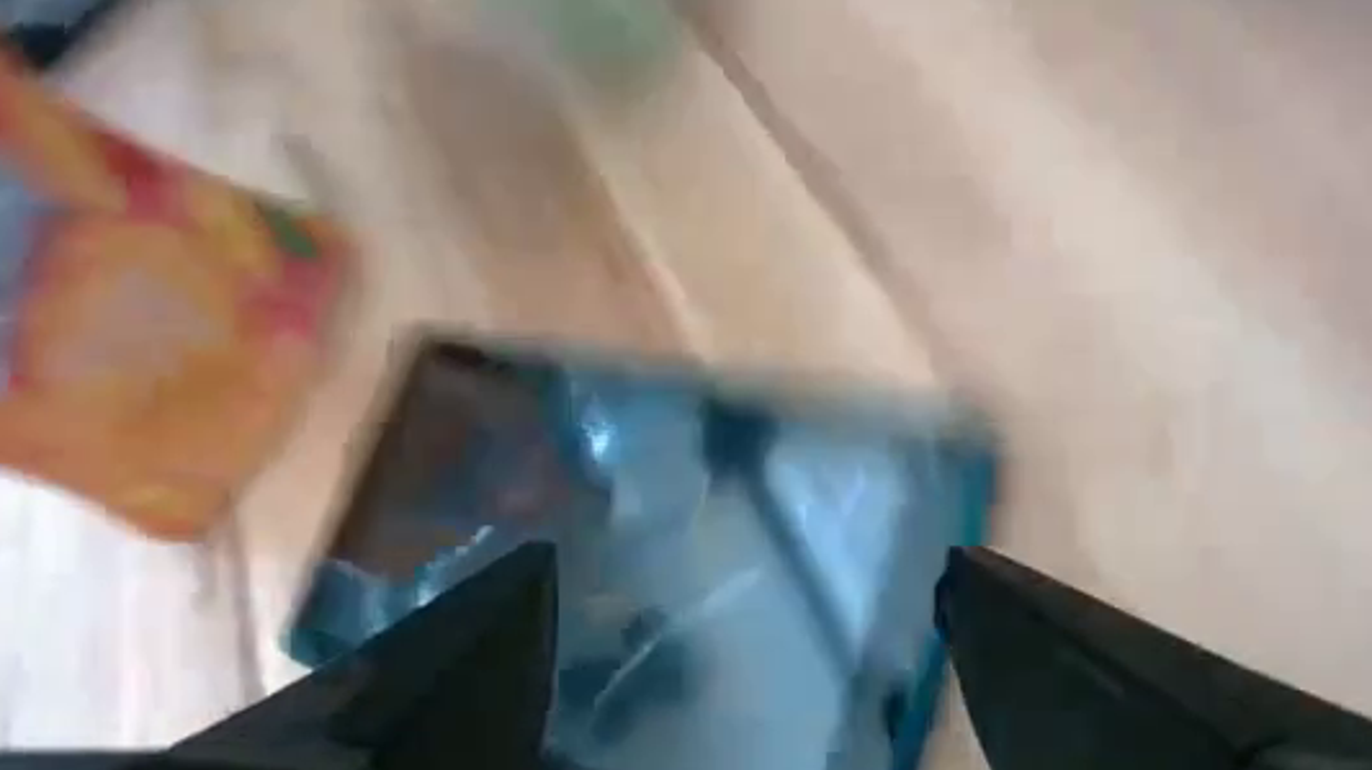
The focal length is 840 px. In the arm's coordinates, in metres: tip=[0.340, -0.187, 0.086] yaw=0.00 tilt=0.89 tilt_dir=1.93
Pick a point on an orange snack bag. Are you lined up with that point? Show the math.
Orange snack bag: at (96, 292)
Spot straight below the gripper: (906, 702)
Offset right in the picture ≈ -0.205 m
Offset up in the picture ≈ 0.117 m
Picture right, in the arm's axes = (cos(yaw), sin(yaw)) = (cos(0.00), sin(0.00)) = (1.000, 0.000)
Picture up, in the arm's axes = (-sin(yaw), cos(yaw)) = (0.000, 1.000)
Move = offset right * picture right + offset up * picture up = -0.205 * (1.000, 0.000) + 0.117 * (0.000, 1.000) = (-0.205, 0.117) m
New position = tip + move = (0.340, -0.187) + (-0.205, 0.117) = (0.135, -0.070) m
Length of the move = sqrt((-0.205)^2 + 0.117^2) = 0.236 m
Lined up (within 0.02 m)? 0.236 >= 0.02, so no
